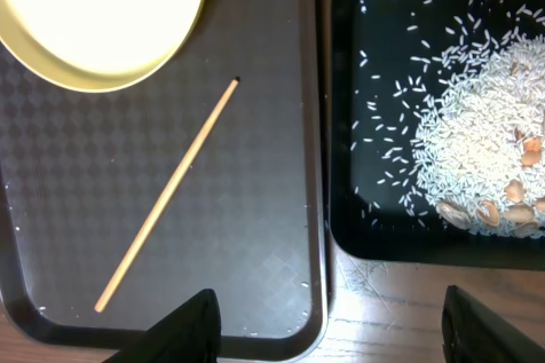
**Question:** how far do I still have to push forward to be even with the brown tray at <247, 208>
Options: 0.186 m | 0.391 m | 0.088 m
**Answer:** 0.186 m

**Question:** how much further forward from the fingertips to the black tray at <350, 128>
Options: 0.346 m | 0.103 m | 0.056 m | 0.189 m
**Answer:** 0.189 m

**Question:** Where does the black tray at <350, 128> sit, left or right, with respect to the gripper?
Options: left | right
**Answer:** right

**Question:** Left of the end effector or right of it, where's the brown tray at <247, 208>?
Options: left | right
**Answer:** left

